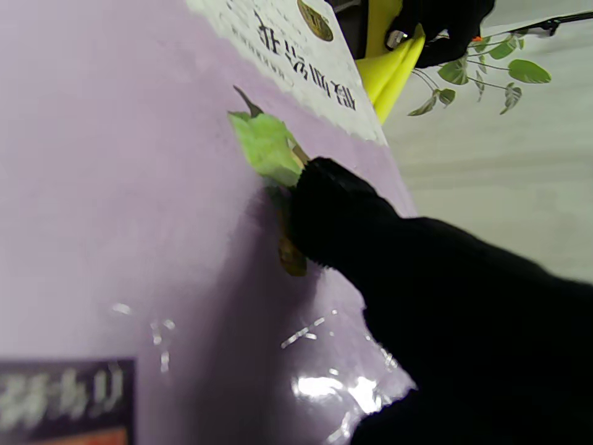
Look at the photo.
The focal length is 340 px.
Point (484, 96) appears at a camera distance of 85.3 cm.
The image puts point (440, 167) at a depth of 75.7 cm.
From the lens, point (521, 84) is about 83.9 cm away.
